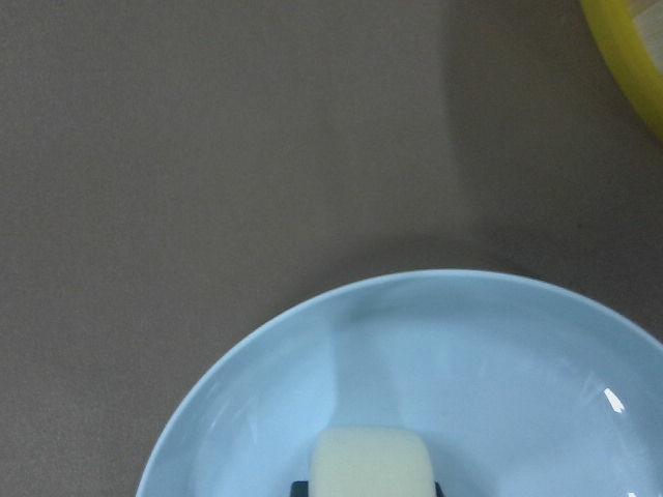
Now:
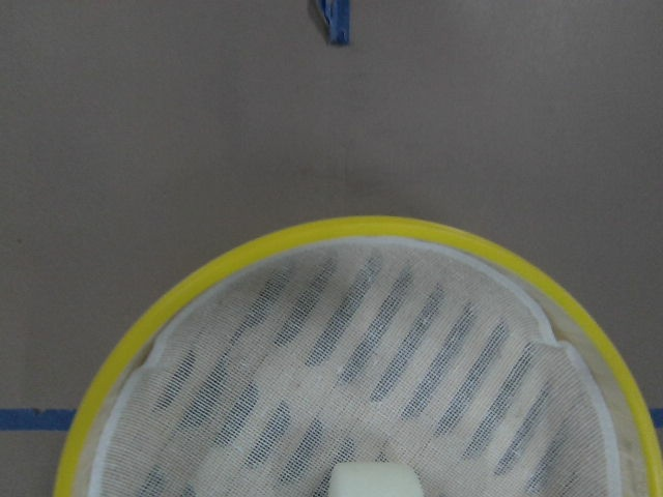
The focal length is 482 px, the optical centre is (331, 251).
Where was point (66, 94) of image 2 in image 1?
out of view
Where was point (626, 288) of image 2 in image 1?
out of view
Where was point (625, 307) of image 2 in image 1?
out of view
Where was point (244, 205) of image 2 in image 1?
out of view
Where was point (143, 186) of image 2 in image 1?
out of view
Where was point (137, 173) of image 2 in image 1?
out of view
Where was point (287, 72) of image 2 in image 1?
out of view
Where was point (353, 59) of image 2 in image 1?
out of view
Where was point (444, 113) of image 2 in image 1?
out of view
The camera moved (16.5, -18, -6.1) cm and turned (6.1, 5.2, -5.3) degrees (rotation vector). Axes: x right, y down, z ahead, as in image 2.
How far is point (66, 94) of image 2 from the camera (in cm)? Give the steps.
Match in image 1: out of view, so can't triangulate
Estimated depth: about 22.1 cm
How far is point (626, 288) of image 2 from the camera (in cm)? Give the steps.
Match in image 1: out of view, so can't triangulate
Estimated depth: about 23.9 cm
